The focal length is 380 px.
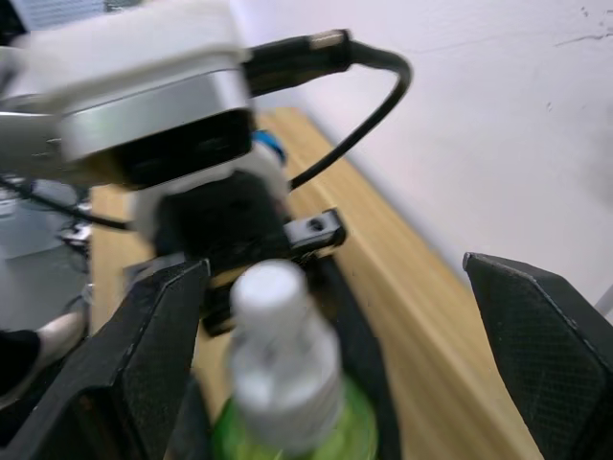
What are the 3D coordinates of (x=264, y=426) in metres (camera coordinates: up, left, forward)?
(-0.048, 0.011, 0.092)

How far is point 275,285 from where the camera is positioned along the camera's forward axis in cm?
8.8

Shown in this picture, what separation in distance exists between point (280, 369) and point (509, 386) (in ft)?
0.168

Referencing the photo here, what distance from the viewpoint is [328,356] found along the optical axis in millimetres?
89

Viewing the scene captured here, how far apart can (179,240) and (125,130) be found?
52 millimetres

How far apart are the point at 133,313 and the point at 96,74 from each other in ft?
0.166

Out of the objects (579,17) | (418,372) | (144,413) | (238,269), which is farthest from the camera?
(418,372)

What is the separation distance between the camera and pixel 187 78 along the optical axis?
8.0cm

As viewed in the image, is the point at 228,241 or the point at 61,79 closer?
the point at 61,79

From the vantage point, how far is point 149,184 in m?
0.097

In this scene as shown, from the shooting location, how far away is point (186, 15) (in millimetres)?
80

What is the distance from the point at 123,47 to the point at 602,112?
0.769 feet

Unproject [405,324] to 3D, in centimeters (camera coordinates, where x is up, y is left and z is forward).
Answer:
(-7.7, -8.2, 31.4)

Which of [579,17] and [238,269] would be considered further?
[579,17]

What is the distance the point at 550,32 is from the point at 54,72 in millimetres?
249

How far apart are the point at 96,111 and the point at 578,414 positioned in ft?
0.354

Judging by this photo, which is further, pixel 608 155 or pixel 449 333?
pixel 449 333

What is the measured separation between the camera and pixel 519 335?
7.7 centimetres

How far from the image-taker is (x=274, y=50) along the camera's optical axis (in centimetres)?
10.8

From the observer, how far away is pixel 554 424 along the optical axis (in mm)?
67

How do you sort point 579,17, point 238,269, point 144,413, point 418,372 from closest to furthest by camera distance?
point 144,413 < point 238,269 < point 579,17 < point 418,372

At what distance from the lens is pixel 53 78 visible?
0.076 meters

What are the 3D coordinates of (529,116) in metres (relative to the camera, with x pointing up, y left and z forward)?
(0.077, -0.145, 0.241)
